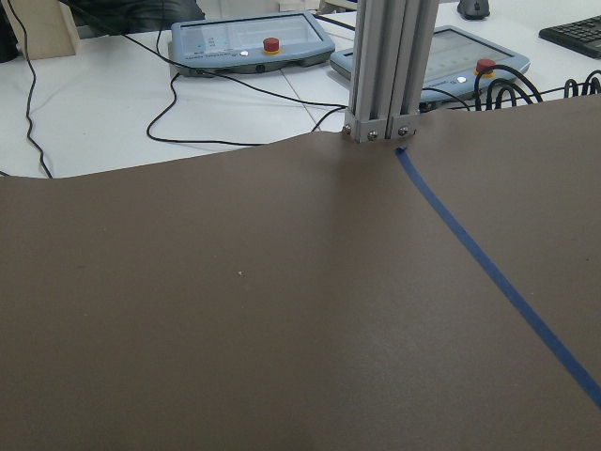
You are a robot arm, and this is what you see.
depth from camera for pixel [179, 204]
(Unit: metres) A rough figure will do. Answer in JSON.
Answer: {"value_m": 0.37}
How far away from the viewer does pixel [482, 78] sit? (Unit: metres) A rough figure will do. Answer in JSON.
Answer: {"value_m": 0.69}
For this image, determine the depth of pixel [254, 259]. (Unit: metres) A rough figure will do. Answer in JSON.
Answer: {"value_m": 0.32}
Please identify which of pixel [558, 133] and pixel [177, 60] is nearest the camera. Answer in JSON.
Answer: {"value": "pixel [558, 133]"}
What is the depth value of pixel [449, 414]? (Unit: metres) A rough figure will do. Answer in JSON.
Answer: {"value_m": 0.24}
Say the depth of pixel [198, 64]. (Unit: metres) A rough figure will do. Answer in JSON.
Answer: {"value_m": 0.72}
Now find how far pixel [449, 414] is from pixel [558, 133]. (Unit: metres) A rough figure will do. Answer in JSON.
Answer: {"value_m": 0.35}
